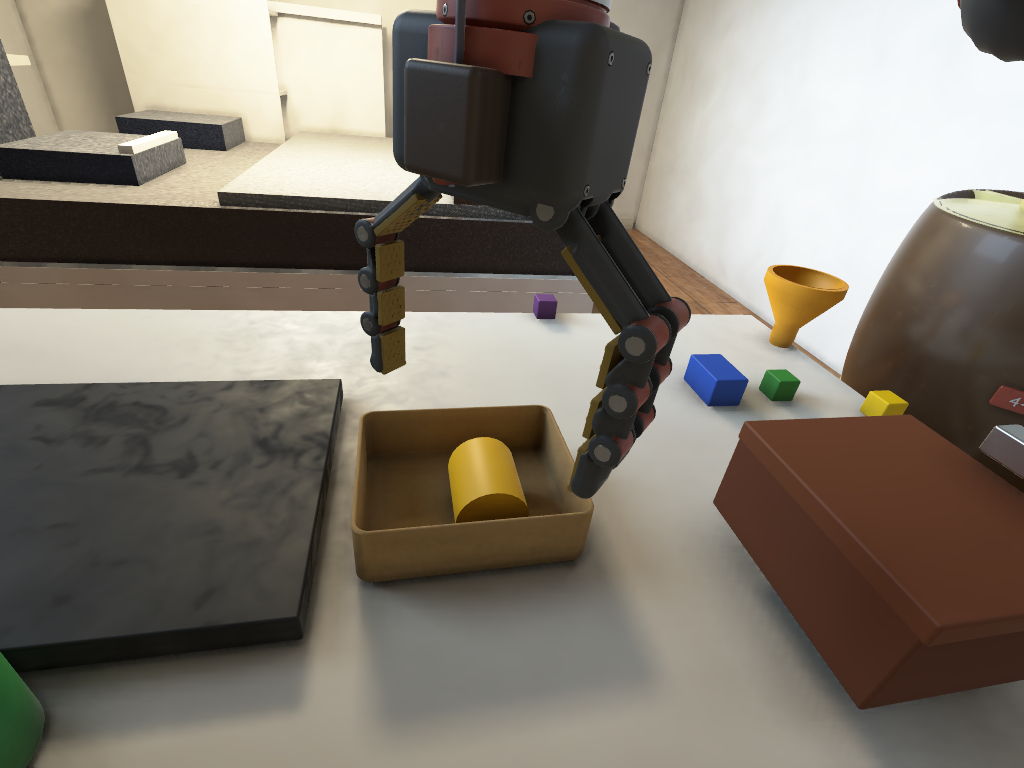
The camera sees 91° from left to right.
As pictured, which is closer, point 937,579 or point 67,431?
point 937,579

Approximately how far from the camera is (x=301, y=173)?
2202 mm

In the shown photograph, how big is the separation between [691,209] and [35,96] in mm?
4168

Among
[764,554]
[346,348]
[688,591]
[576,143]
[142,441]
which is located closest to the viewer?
[576,143]

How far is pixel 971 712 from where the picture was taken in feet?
0.975

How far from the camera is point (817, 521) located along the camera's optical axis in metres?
0.286

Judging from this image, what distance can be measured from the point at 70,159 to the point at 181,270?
23.54 inches

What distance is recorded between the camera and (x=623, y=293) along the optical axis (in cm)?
18.7

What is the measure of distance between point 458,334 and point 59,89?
4.096 m

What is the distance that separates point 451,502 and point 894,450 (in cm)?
31.2

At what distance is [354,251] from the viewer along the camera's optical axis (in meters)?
1.979

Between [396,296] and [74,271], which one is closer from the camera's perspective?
[396,296]

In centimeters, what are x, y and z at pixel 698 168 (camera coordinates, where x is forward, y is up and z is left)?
(336.4, 144.5, -125.1)

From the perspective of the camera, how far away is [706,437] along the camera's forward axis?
50.9cm

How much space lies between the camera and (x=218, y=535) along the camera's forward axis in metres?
0.327

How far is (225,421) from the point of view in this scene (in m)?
0.425

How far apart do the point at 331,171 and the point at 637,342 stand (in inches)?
97.67

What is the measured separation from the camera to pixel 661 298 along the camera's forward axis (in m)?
0.206

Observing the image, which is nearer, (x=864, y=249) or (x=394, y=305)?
(x=394, y=305)

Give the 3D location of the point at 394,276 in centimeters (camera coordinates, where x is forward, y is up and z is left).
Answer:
(27.8, 6.0, 6.5)

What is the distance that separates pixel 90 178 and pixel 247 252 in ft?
2.188

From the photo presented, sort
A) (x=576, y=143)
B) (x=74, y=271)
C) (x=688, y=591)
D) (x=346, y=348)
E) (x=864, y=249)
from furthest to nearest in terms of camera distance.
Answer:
(x=864, y=249) → (x=74, y=271) → (x=346, y=348) → (x=688, y=591) → (x=576, y=143)

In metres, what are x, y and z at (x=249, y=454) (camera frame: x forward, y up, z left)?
(0.394, -0.055, 0.206)
